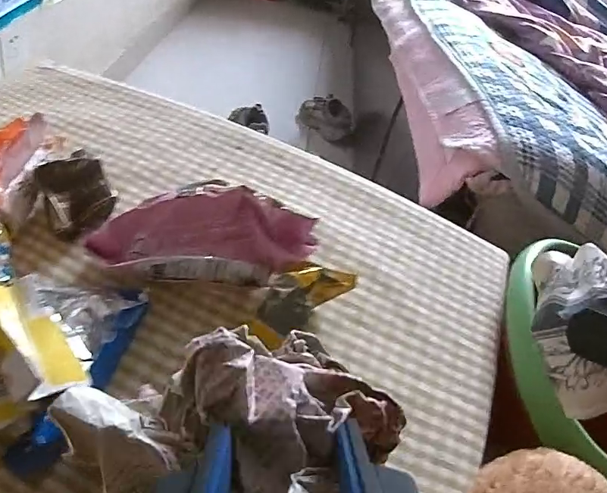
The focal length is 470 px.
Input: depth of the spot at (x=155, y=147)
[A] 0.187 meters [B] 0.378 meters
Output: B
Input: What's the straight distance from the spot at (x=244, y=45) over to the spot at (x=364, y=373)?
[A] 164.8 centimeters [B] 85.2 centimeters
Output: A
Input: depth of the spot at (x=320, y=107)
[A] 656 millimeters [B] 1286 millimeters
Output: B
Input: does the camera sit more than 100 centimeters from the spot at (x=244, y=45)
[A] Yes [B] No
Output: A
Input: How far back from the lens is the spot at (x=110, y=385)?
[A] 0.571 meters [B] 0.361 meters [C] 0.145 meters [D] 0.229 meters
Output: D
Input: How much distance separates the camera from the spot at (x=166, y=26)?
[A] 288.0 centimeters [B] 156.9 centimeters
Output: B
